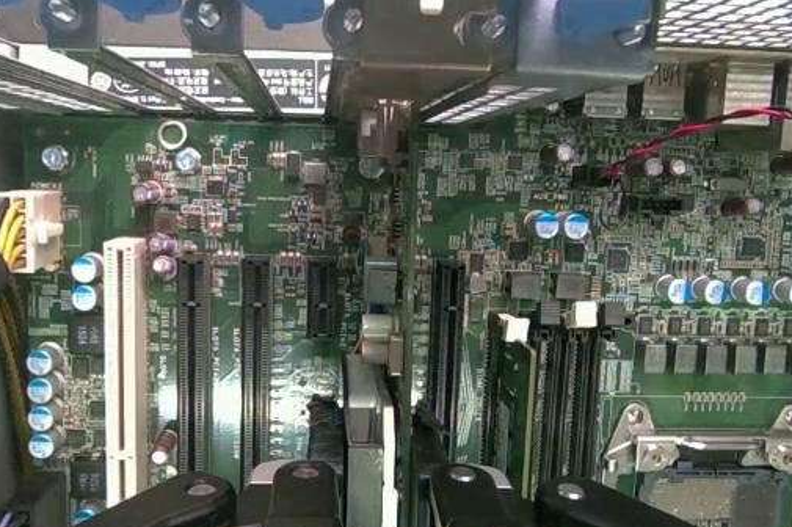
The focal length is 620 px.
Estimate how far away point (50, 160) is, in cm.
19.3
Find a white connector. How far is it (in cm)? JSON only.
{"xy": [41, 204], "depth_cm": 18.1}
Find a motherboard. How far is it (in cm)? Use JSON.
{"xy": [613, 317], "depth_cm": 19.0}
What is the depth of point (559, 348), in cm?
20.2
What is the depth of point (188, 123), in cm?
19.5
